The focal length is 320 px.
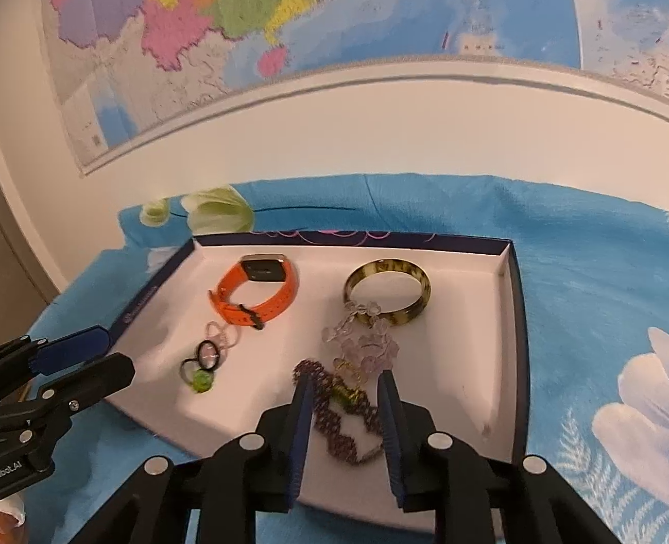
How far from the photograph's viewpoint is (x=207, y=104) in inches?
12.18

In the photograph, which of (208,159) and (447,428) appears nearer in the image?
(447,428)

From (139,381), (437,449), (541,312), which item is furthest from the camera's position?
(139,381)

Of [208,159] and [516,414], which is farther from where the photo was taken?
[208,159]

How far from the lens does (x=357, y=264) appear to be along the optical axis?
0.25 m

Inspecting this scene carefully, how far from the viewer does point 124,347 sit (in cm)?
22.4

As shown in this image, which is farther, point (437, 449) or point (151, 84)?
point (151, 84)

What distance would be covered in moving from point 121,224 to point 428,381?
56.9 cm

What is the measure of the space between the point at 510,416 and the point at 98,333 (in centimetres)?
23.8

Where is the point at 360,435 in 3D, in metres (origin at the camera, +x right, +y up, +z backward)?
(0.013, -0.083, -0.146)

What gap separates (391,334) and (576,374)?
12.1 centimetres

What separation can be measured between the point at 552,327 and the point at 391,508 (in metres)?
0.15

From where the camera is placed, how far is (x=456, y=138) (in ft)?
0.81

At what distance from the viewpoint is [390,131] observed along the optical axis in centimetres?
26.8

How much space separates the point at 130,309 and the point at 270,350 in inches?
5.75

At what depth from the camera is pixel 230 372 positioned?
19.5 cm

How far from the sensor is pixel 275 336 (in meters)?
0.21

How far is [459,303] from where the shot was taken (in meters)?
0.20

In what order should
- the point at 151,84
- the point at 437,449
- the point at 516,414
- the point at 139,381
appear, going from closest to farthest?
the point at 437,449 → the point at 516,414 → the point at 139,381 → the point at 151,84

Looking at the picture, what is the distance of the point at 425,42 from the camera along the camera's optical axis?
20.3 cm

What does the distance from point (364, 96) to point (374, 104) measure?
0.49 inches

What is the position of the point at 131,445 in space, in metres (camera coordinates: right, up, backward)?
(-0.142, -0.114, -0.160)

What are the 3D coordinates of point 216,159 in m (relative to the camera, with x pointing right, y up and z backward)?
(-0.146, 0.142, -0.355)
